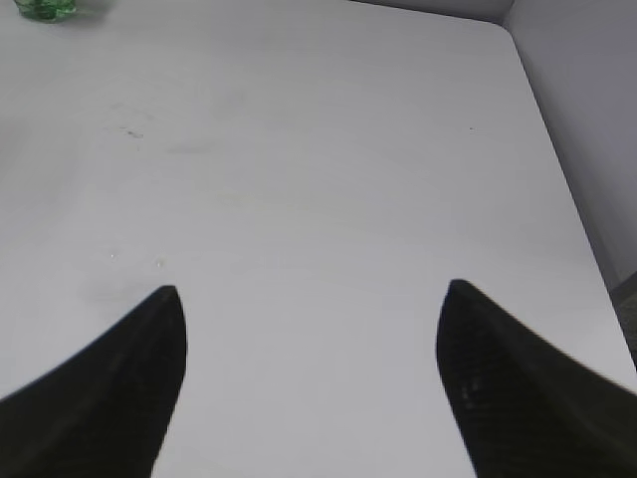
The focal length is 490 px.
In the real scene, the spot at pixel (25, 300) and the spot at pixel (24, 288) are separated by 10 millimeters, point to point.
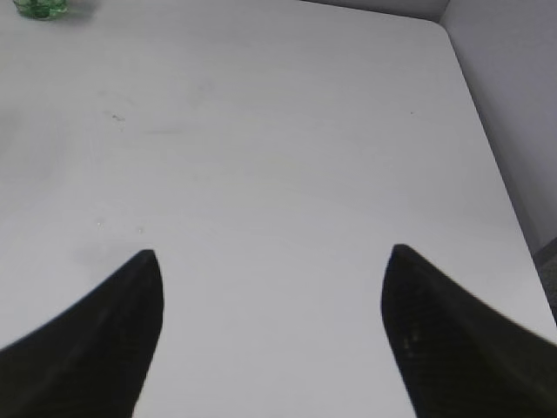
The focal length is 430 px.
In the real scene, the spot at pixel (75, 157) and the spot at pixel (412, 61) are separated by 422 millimeters, point to point.
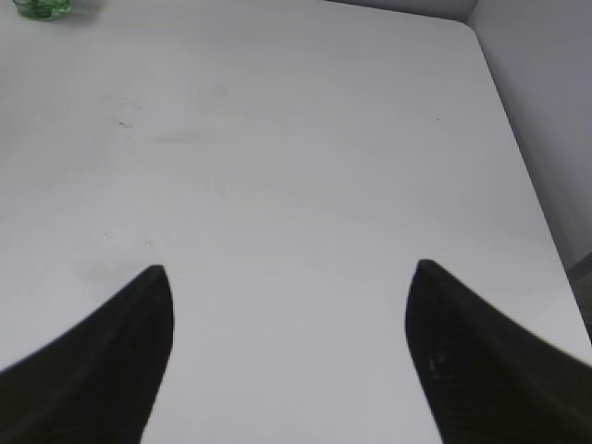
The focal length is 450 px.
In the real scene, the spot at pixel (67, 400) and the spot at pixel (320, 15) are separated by 603 millimeters, point to point.
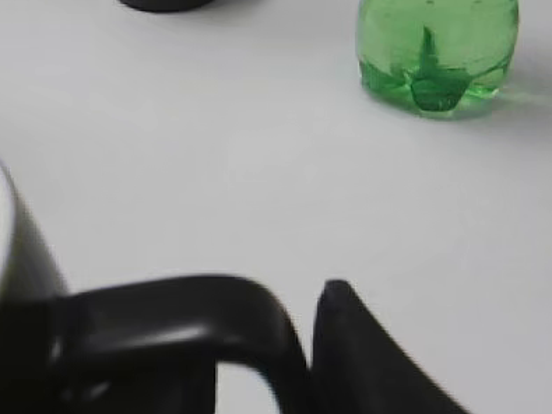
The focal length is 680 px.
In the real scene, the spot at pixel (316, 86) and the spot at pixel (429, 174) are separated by 71 millimeters, point to point.
